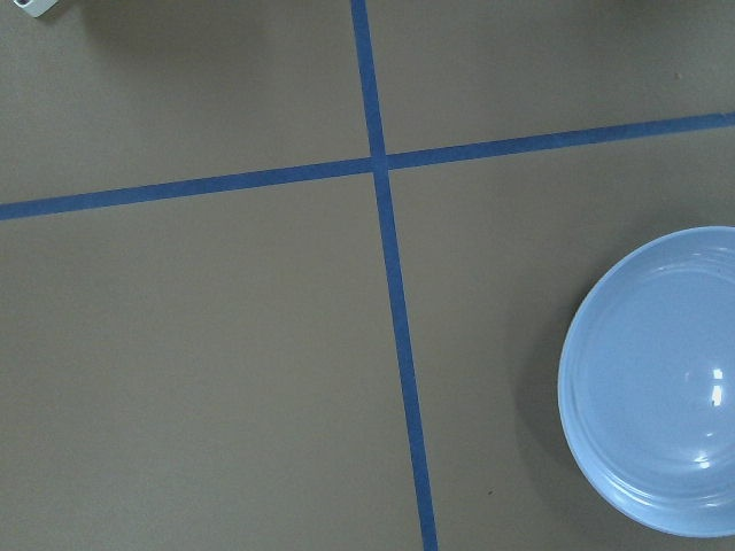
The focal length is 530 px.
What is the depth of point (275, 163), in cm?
34.5
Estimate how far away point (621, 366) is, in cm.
35.8
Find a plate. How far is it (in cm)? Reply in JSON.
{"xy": [666, 390], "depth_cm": 36.1}
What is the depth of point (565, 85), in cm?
35.1
